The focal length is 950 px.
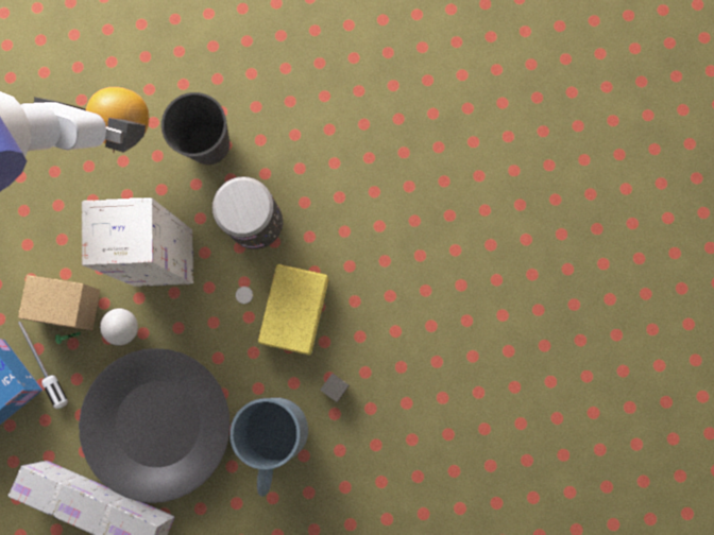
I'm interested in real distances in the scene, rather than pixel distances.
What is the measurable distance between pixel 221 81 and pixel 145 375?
1.337 feet

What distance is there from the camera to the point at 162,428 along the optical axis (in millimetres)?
1223

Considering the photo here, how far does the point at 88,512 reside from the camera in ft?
3.72

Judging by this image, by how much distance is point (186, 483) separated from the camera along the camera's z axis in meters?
1.20

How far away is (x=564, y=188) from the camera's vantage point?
124.6cm

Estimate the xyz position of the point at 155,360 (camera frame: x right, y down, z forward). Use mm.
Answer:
(-260, 120, 1222)

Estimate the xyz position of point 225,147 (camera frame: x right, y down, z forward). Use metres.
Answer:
(-0.170, -0.157, 1.230)

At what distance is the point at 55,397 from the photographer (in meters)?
1.22

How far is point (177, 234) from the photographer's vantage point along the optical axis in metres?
1.17

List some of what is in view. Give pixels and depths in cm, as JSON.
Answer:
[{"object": "sponge", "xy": [293, 309], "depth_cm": 120.7}, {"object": "plate", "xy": [154, 425], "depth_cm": 122.4}, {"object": "box", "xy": [136, 242], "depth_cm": 104.5}]

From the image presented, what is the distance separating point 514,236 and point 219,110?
415 mm

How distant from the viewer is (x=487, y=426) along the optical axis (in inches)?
47.65

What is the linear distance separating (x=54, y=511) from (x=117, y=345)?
224 millimetres

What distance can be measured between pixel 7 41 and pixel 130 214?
1.395 ft

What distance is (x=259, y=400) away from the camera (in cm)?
111.9
